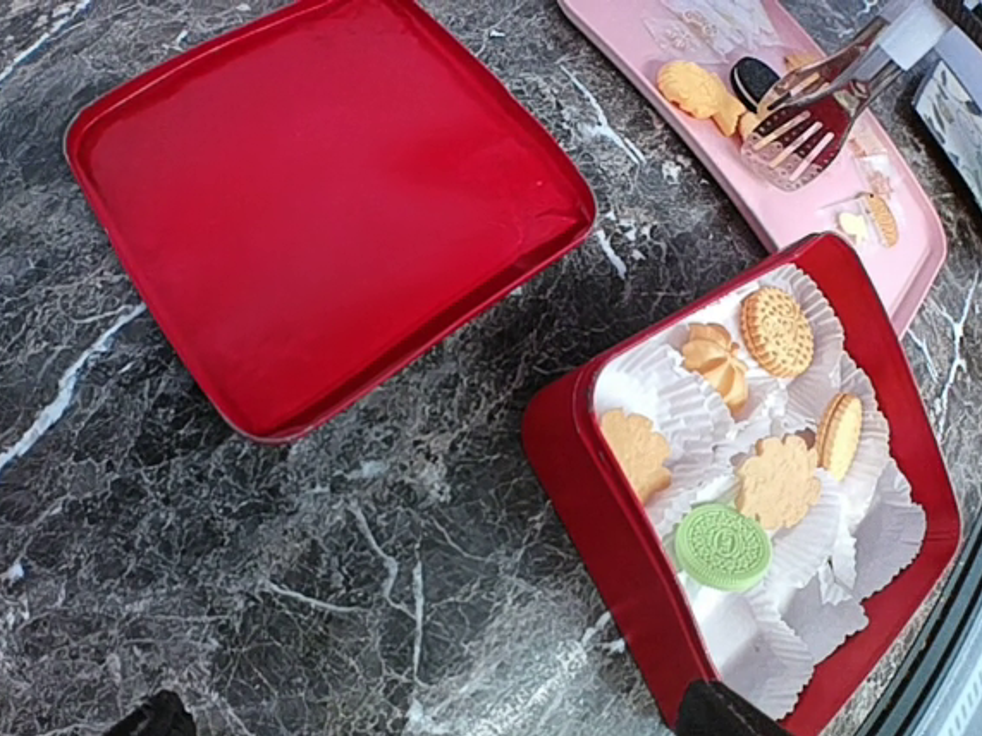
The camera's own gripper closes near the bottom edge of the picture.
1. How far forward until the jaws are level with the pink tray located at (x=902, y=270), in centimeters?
Projected onto the approach axis, the distance from the fingertips to the pink tray located at (x=902, y=270) comes to 26 centimeters.
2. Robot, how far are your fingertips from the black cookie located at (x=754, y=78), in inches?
The distance from the fingertips to the black cookie located at (x=754, y=78) is 16 inches.
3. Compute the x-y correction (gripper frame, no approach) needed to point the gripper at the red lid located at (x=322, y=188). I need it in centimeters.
In the gripper frame, pointing the fingers straight at the red lid located at (x=322, y=188) calls for a shift of 5 centimeters left and 8 centimeters up.
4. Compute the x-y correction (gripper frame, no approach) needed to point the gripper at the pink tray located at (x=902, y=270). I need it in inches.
To center the pink tray located at (x=902, y=270) on the tool axis, the gripper moves 13 inches right and 2 inches up.
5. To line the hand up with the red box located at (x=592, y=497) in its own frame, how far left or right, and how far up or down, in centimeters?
To line the gripper up with the red box located at (x=592, y=497) in its own frame, it should move 5 centimeters right and 2 centimeters down.
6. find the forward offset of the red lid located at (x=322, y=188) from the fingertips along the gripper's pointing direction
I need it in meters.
Along the gripper's pointing direction, the red lid located at (x=322, y=188) lies ahead of the fingertips by 0.19 meters.
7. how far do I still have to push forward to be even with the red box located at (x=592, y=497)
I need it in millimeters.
Moving straight along its axis, the tool tip reaches the level of the red box located at (x=592, y=497) after 108 millimeters.
